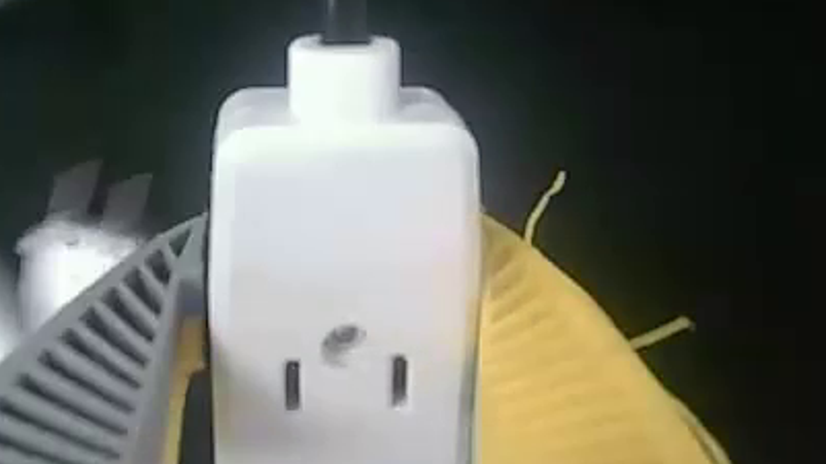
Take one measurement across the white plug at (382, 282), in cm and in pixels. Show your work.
Actual span ≈ 3.3 cm
Edges: (209, 282), (478, 282)
Span in pixels = 478 - 209 = 269 px
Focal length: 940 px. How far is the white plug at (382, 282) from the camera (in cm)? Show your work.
Depth = focal length × actual span / span in pixels = 940 × 3.3 / 269 = 11.5 cm
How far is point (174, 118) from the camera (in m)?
0.23
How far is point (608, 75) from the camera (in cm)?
23.4
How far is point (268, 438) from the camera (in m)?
0.12
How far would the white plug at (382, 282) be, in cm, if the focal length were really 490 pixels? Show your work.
Depth = focal length × actual span / span in pixels = 490 × 3.3 / 269 = 6.0 cm
